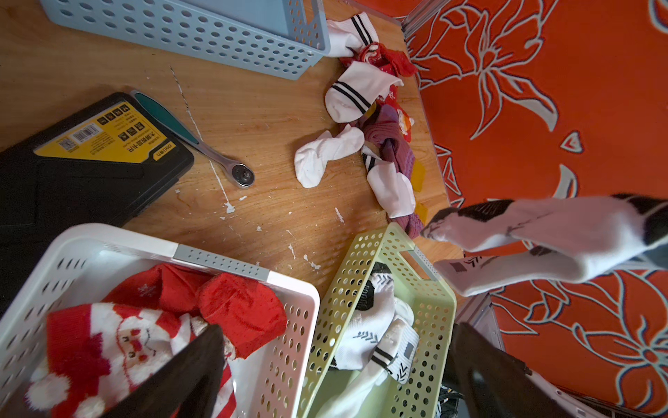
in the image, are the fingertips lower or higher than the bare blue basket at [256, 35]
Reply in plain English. In the image, the fingertips appear lower than the bare blue basket at [256, 35].
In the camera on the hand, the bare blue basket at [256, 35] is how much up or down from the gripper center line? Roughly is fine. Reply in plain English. For the arm to point straight at the bare blue basket, its up/down shift in the gripper's own frame is 5 inches up.
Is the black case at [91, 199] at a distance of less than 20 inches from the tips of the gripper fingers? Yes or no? Yes
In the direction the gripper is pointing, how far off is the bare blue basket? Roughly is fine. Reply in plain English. The axial distance from the jaws to the bare blue basket is 11 inches.
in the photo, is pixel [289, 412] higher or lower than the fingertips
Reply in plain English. Pixel [289, 412] is lower in the photo.
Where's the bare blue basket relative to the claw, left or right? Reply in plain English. The bare blue basket is positioned to the gripper's left.
